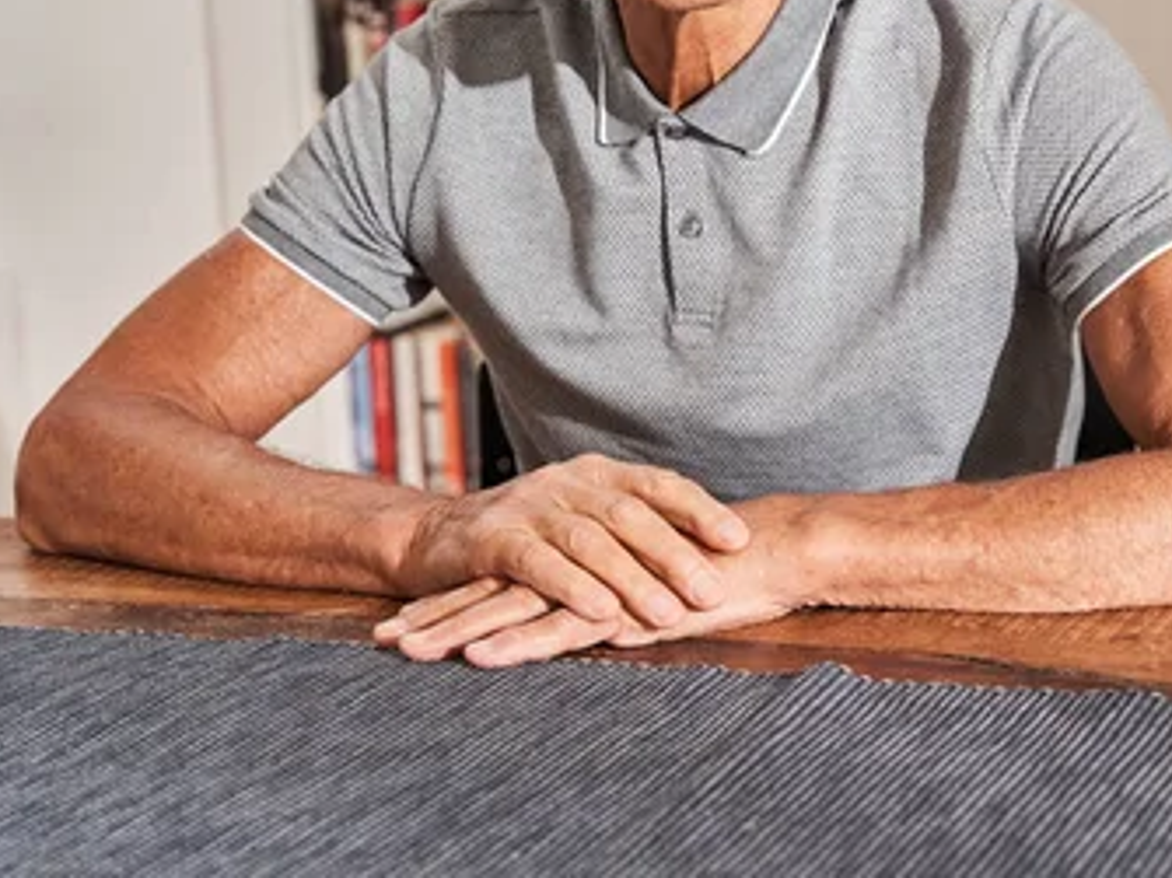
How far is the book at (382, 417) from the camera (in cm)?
355.5
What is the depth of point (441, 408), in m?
3.518
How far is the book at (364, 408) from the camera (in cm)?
357.2
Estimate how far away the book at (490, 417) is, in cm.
191.8
